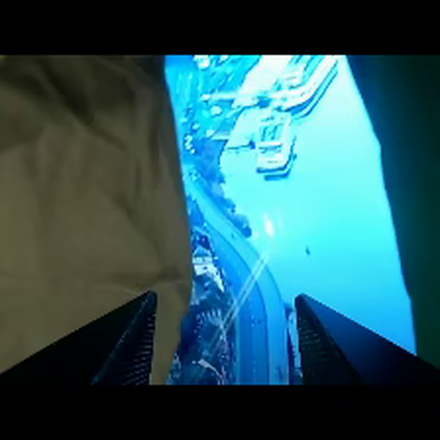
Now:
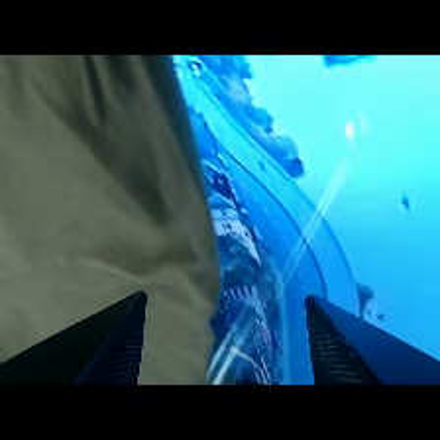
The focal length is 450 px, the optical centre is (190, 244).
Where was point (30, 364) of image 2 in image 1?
on the gripper
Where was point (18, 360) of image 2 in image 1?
on the gripper
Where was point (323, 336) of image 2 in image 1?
on the gripper
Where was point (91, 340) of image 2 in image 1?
on the gripper
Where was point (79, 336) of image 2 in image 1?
on the gripper
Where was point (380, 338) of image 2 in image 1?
on the gripper
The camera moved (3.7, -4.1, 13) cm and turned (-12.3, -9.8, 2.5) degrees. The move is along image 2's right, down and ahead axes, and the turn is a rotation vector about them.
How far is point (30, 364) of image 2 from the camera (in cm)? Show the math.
Same point in image 1: it moves with the camera, so can't triangulate
Depth by eye: about 11.1 cm
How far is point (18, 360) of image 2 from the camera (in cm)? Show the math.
Same point in image 1: it moves with the camera, so can't triangulate
Depth by eye: about 11.4 cm
